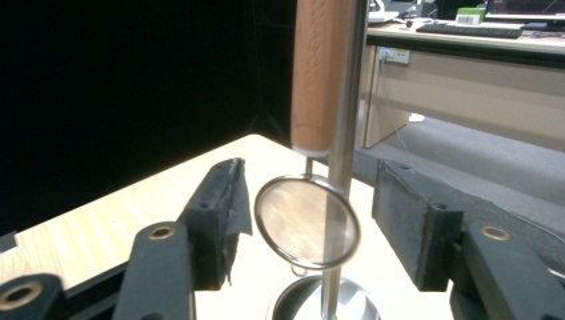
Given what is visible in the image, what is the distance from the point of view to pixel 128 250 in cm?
45.4

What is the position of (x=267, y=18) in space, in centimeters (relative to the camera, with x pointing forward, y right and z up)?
(128.8, -6.6, 63.2)

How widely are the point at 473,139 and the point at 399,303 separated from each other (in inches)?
87.13

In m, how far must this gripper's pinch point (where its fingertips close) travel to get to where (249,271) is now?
0.341

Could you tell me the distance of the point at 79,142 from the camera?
0.973 metres

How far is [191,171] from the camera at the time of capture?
0.635 m

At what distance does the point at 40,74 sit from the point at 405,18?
2.084 meters

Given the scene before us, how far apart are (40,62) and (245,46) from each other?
75.9 cm

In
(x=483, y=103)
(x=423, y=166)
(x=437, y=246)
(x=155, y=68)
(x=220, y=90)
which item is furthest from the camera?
(x=423, y=166)

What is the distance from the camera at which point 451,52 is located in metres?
1.004

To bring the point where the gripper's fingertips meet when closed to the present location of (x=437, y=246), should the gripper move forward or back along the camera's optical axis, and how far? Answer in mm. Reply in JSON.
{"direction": "back", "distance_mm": 40}

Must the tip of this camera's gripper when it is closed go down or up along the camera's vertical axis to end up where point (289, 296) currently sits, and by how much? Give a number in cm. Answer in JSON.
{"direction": "down", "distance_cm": 16.9}

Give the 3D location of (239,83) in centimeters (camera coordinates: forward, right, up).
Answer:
(136.4, -20.1, 36.0)

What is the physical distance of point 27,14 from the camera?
0.791 m

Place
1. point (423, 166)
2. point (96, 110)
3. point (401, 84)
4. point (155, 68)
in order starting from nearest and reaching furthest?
point (96, 110) → point (155, 68) → point (401, 84) → point (423, 166)

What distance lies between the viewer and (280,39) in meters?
1.298

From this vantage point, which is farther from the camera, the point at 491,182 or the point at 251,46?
the point at 491,182

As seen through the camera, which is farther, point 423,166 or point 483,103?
point 423,166

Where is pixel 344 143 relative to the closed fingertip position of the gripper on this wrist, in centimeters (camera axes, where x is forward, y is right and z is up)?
(7.9, 3.2, 1.7)

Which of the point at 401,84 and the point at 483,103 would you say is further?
the point at 401,84

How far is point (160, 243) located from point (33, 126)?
1.105 m

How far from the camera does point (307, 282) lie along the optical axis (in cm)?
38.7

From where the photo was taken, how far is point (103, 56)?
941 mm

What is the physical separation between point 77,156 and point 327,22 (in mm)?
1119

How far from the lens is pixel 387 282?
38.9cm

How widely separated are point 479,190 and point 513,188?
0.664 ft

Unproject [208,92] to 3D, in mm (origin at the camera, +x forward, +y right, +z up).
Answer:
(1263, -320, 292)
